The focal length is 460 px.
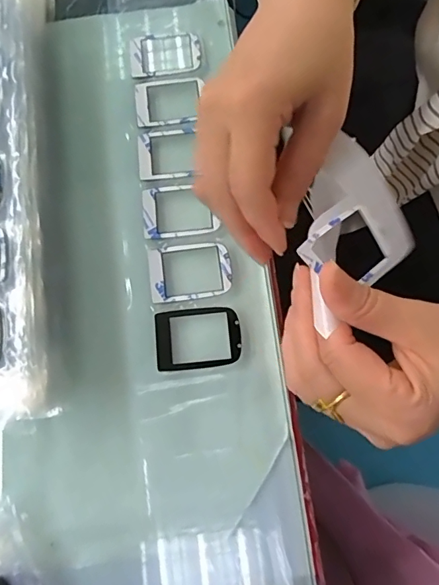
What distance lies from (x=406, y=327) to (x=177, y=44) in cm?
25.7

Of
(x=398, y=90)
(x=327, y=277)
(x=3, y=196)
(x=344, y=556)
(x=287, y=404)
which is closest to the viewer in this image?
(x=327, y=277)

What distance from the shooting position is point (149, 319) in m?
0.28

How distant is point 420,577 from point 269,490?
254 millimetres

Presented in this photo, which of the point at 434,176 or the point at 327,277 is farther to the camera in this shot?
the point at 434,176

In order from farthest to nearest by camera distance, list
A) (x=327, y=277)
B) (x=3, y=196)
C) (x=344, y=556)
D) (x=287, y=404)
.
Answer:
(x=344, y=556) → (x=287, y=404) → (x=3, y=196) → (x=327, y=277)

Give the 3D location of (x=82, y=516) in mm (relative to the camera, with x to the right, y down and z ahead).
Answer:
(-77, 125, 267)

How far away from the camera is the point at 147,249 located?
0.29 metres

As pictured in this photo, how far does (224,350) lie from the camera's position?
279 mm

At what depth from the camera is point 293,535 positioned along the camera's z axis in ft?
0.87

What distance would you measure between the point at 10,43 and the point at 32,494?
26.5 cm

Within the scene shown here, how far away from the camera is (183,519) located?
0.868 feet

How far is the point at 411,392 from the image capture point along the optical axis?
0.651 feet

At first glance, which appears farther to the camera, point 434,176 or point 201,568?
point 434,176

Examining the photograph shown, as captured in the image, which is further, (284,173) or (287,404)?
(287,404)

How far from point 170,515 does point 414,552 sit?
0.29m

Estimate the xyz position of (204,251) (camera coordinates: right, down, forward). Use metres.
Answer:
(-0.010, -0.027, 0.292)

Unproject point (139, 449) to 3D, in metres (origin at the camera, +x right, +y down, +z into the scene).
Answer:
(-0.046, 0.088, 0.267)

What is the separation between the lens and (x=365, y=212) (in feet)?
0.77

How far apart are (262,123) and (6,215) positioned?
144 millimetres

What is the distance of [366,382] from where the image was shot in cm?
20.4

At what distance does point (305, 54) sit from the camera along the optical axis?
0.20 meters

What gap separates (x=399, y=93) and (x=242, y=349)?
289mm
